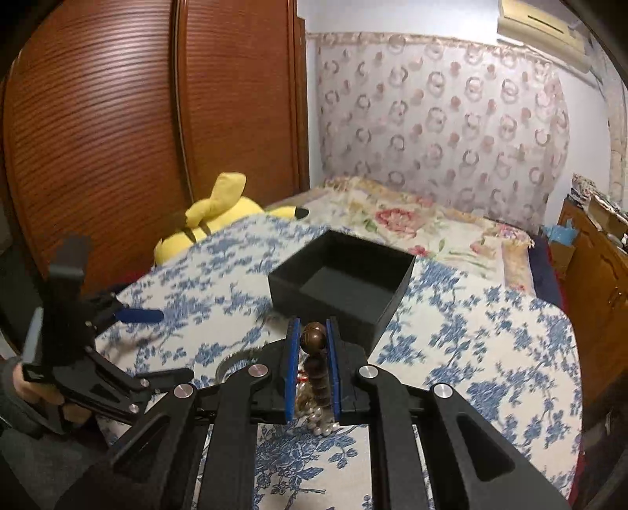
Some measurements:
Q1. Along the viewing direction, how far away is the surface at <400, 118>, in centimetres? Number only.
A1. 168.4

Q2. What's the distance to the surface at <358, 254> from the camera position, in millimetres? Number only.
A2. 323

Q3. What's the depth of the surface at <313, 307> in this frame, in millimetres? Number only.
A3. 236

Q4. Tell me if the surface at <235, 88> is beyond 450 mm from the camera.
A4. Yep.

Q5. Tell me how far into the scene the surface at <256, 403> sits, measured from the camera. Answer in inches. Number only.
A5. 2.4

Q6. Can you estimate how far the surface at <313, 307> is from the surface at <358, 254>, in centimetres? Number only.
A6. 12.1

